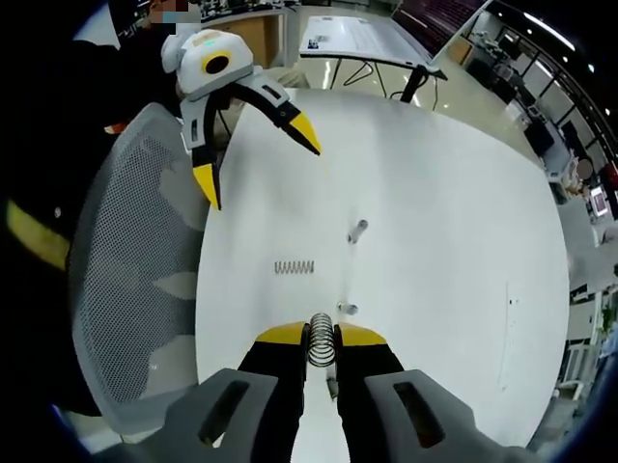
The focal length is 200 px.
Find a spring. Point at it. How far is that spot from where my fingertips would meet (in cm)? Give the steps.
Where the fingertips would meet: pixel (322, 328), depth: about 12.5 cm
Spring: pixel (294, 265), depth: about 27.2 cm
Ahead = object depth - fingertip depth = 27.2 - 12.5 = 14.7 cm
Right of the fingertips: about -3.3 cm
Down from the fingertips: about -2.1 cm
Total distance = sqrt(ahead^2 + right^2 + down^2) = sqrt(14.7^2 + (-3.3)^2 + (-2.1)^2) = 15.2 cm
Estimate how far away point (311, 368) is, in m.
0.23
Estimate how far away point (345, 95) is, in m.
0.39
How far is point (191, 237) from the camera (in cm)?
29.4
